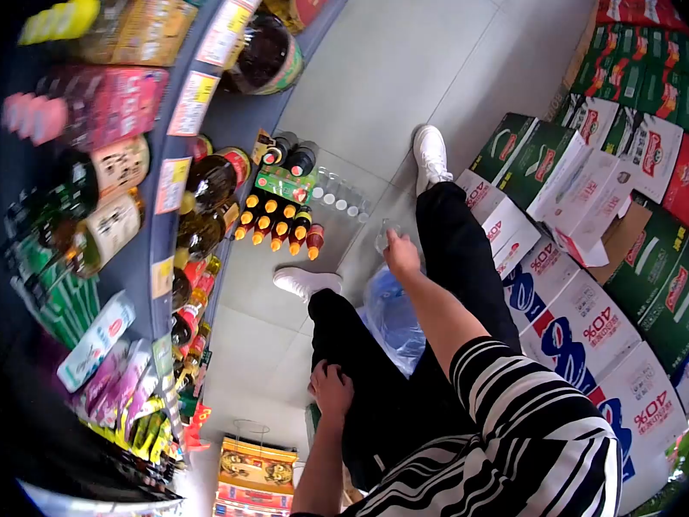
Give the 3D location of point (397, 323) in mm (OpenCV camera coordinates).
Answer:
(159, 197, 767)

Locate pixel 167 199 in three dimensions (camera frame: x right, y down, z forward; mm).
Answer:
(-215, -70, 263)

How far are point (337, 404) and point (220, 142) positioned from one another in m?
0.724

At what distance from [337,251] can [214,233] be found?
1.681 ft

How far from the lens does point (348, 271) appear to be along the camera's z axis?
1.033m

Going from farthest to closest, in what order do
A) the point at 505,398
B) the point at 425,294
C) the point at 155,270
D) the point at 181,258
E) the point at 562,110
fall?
1. the point at 562,110
2. the point at 181,258
3. the point at 425,294
4. the point at 155,270
5. the point at 505,398

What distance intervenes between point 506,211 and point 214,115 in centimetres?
82.9

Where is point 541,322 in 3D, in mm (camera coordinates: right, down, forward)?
(536, 182, 560)

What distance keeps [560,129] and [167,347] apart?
1.382 m

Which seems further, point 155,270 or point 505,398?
point 155,270

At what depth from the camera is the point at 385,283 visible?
35.44 inches

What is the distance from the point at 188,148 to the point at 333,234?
2.307 ft

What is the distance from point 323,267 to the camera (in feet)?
3.277

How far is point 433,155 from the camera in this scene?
2.327ft

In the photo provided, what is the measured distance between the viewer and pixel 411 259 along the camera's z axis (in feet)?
1.798

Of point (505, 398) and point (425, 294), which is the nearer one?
point (505, 398)

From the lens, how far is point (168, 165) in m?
0.233

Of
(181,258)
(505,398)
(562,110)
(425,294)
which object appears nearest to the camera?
(505,398)

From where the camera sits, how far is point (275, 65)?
326mm

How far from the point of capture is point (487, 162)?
70.6cm

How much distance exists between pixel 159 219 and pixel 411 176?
0.763 m

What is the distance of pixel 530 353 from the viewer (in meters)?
0.545

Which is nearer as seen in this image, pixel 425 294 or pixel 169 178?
pixel 169 178
